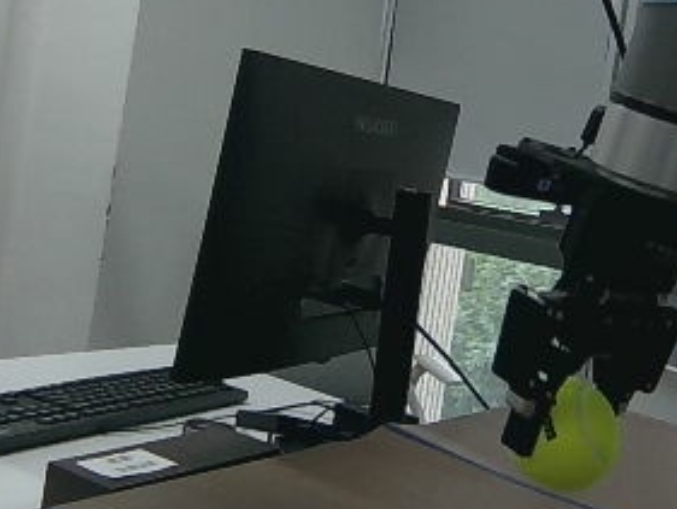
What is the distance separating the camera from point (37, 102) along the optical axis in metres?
2.468

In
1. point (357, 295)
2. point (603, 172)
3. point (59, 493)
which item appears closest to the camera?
point (603, 172)

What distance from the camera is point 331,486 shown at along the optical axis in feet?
3.020

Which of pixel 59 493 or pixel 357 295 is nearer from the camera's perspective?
pixel 59 493

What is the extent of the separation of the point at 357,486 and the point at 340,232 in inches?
14.19

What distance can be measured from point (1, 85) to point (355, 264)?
1.530m

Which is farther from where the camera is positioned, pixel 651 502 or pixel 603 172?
pixel 651 502

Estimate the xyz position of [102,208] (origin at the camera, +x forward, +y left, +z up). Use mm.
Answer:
(2368, 497, 98)

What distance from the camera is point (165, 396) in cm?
141.9

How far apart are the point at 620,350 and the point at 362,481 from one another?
0.319 m

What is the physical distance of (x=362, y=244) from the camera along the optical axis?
50.07 inches

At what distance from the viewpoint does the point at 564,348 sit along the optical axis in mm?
663

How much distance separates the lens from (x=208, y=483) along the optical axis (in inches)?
34.82

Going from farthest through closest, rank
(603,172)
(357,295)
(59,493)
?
(357,295) → (59,493) → (603,172)

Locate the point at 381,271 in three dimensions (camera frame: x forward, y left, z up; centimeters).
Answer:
(132.7, -5.1, -1.9)

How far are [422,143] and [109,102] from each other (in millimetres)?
1182

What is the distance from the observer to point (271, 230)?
110.1 cm

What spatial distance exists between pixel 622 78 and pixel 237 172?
0.453m

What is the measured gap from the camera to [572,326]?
663mm

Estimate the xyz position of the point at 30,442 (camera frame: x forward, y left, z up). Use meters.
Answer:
(1.224, 0.328, -0.199)

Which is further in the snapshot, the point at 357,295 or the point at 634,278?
the point at 357,295

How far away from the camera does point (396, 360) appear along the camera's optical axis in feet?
4.009

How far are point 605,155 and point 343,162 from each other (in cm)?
55.6
